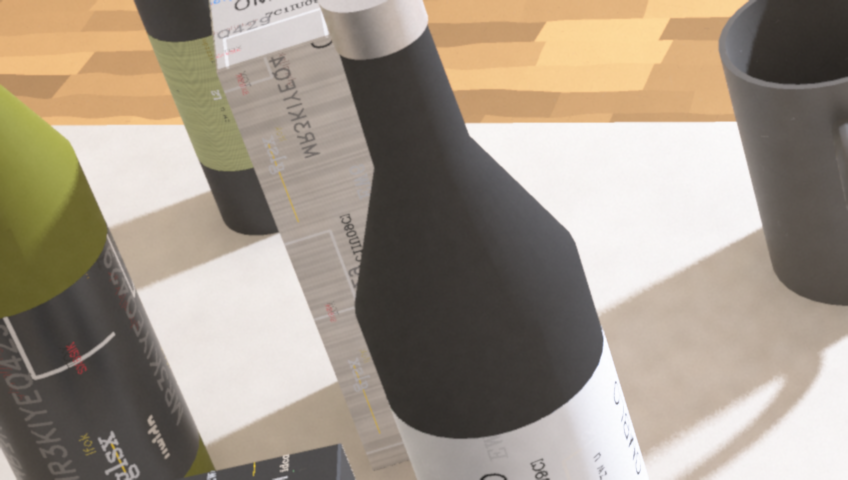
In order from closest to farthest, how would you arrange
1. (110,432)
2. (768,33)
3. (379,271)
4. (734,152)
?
1. (379,271)
2. (110,432)
3. (768,33)
4. (734,152)

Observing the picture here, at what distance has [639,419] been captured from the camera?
1.005 meters

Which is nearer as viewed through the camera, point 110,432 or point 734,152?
point 110,432

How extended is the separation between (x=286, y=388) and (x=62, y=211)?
0.669 ft

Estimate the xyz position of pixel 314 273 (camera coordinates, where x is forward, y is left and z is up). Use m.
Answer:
(0.965, 0.043, -0.013)

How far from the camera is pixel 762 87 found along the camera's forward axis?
3.188 ft

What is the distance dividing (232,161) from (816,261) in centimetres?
30.0

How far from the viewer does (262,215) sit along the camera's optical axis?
1.185 meters

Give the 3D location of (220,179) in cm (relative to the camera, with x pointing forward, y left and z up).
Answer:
(117.9, 9.9, 2.9)

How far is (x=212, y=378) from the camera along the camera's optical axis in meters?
1.110

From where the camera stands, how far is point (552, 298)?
77.2cm

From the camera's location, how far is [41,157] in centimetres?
91.1

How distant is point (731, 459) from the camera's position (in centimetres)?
97.0

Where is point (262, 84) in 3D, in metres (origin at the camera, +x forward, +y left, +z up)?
(0.915, 0.061, 0.058)

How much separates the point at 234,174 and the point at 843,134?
33.6 cm

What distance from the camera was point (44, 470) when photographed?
96.9 centimetres

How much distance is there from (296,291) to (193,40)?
0.127m

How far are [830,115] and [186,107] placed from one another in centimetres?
33.5

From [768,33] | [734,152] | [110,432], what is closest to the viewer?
[110,432]

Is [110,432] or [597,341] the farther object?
[110,432]

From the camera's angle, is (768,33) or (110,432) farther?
(768,33)

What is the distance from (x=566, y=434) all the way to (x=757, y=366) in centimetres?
23.6

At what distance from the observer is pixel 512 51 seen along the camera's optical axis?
251.5 cm
